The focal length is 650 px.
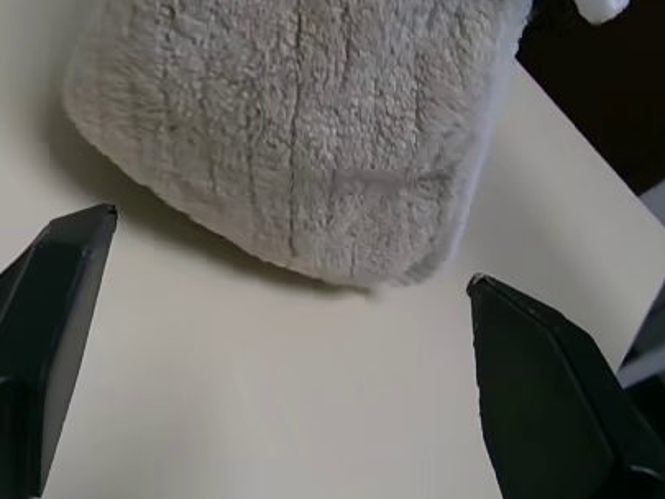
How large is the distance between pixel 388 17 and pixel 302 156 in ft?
0.169

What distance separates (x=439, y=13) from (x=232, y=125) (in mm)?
73

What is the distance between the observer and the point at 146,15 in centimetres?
18.9

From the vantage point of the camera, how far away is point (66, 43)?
0.274 m

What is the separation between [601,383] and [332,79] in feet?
0.447

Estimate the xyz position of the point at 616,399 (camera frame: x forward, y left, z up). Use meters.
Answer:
(0.096, -0.039, -0.021)

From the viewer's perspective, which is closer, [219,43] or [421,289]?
[219,43]

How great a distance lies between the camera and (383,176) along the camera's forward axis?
0.229 metres

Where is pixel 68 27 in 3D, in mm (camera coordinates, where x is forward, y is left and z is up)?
(282, 121, 102)

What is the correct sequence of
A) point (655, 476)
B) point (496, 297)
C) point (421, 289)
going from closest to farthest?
point (655, 476) < point (496, 297) < point (421, 289)

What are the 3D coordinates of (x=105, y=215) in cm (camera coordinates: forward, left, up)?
(11.3, 4.1, 0.6)

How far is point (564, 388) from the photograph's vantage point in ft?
0.324

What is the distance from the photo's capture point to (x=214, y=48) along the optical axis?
0.196m

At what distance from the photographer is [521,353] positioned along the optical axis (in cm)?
11.1

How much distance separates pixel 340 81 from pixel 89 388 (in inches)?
4.93

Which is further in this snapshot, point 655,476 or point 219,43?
point 219,43

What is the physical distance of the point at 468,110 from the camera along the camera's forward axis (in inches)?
8.50

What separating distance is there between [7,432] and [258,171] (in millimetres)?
152

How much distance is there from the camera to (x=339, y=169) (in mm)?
222

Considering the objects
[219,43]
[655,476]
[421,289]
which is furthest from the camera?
[421,289]

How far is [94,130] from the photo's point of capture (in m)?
0.210

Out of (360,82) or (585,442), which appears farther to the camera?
(360,82)

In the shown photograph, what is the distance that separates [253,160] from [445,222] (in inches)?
3.10
